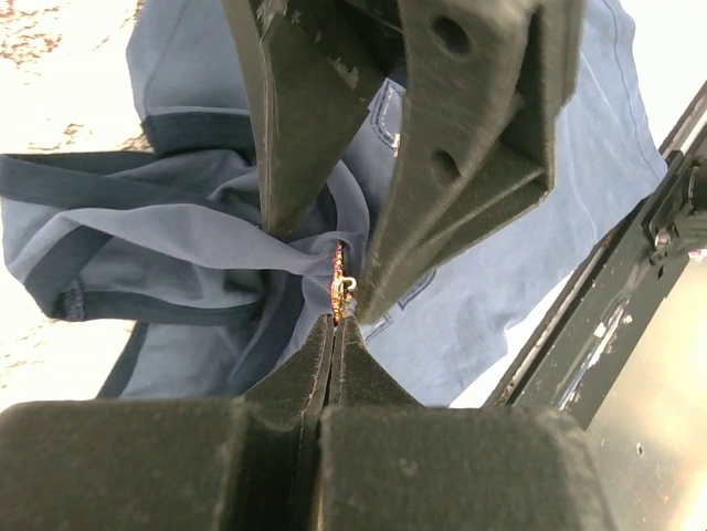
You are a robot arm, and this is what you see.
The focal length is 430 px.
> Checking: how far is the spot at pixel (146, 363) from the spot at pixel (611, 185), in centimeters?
Approx. 43.4 centimeters
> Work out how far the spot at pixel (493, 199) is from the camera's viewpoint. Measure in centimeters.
Approx. 12.7 centimeters
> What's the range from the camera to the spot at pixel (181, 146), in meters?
Approx. 0.219 meters
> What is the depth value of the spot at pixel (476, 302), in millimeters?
Approx. 355 millimeters
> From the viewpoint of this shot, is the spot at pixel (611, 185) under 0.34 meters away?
No
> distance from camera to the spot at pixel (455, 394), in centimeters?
Approx. 35.9 centimeters
